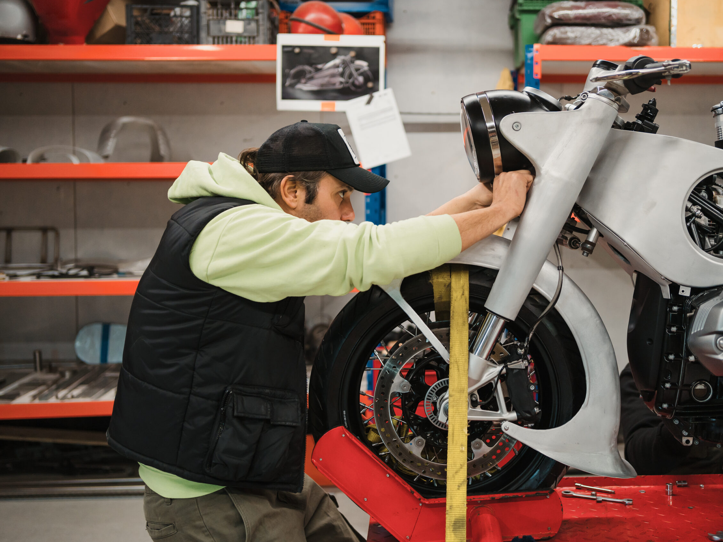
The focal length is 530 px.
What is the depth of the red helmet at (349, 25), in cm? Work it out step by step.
Edge pixels: (338, 12), (363, 34)
Actual size ≈ 15.5 cm
Size in pixels = √((363 - 338)² + (34 - 12)²) = 33 px
Depth = focal length × actual size / size in pixels = 530 × 15.5 / 33 = 248.9 cm
